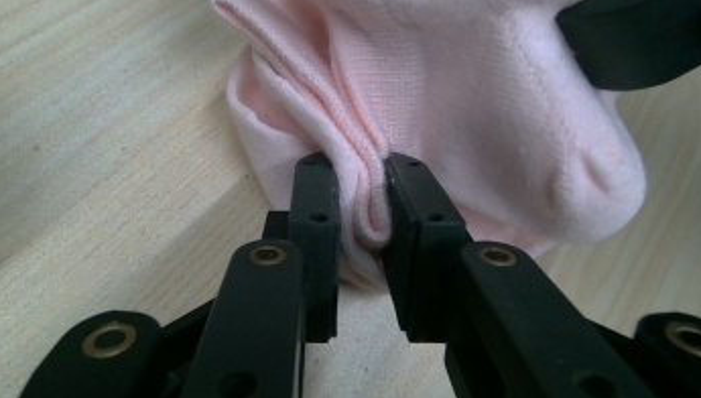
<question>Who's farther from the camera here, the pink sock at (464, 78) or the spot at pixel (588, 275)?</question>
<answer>the spot at pixel (588, 275)</answer>
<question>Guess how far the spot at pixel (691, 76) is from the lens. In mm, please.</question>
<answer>202 mm</answer>
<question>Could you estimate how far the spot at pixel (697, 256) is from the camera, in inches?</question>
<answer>6.7 in</answer>
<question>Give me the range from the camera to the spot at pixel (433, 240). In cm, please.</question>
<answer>6.6 cm</answer>
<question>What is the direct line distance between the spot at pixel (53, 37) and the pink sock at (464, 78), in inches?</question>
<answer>3.8 in</answer>
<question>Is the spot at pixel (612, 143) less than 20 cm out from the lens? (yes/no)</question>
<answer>yes</answer>
